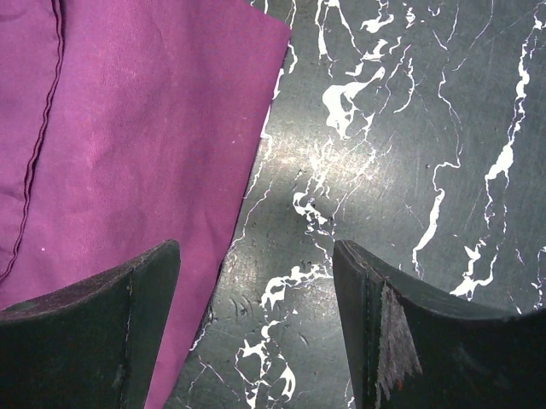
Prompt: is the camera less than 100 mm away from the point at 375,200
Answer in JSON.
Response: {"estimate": false}

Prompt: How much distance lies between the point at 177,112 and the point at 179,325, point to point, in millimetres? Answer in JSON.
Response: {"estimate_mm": 138}

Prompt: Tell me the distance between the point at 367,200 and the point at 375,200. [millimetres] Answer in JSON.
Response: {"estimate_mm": 6}

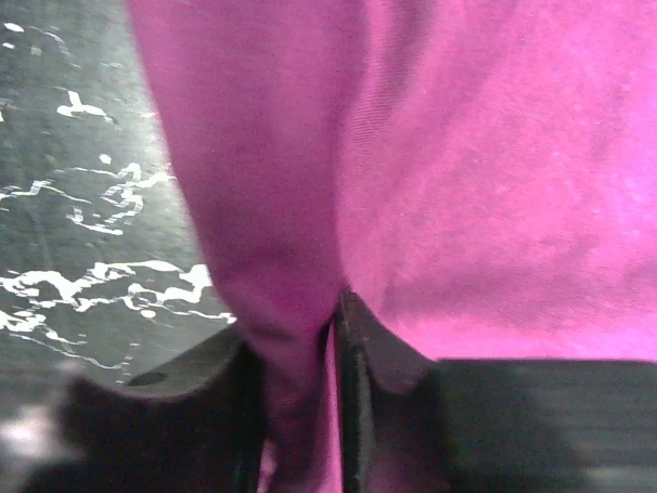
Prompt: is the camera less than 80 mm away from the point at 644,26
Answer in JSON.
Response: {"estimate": false}

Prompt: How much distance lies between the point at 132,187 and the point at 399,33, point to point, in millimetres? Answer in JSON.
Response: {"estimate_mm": 116}

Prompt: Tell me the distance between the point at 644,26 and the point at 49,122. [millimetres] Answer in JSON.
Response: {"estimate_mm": 208}

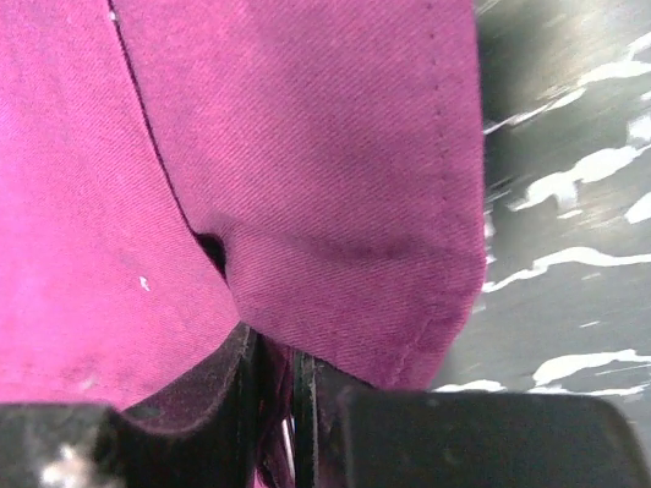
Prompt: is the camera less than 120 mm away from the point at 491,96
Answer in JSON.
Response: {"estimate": false}

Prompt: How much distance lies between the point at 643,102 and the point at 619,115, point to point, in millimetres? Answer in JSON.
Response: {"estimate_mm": 6}

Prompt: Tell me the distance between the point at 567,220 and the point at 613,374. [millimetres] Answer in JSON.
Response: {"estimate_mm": 63}

